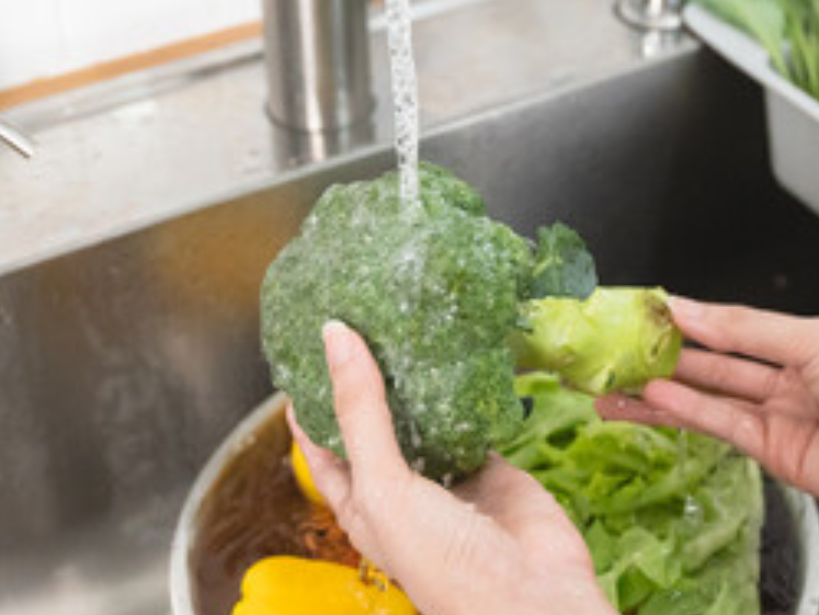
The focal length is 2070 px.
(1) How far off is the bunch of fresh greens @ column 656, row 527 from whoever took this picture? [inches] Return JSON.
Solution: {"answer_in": 42.0}
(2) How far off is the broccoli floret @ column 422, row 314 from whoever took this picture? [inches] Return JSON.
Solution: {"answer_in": 35.1}
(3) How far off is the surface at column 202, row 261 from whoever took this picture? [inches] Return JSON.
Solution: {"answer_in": 44.2}
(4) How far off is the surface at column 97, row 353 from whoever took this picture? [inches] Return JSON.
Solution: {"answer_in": 43.6}
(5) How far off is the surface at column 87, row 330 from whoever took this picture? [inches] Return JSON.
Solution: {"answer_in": 43.2}
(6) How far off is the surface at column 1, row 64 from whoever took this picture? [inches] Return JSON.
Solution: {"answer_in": 46.6}
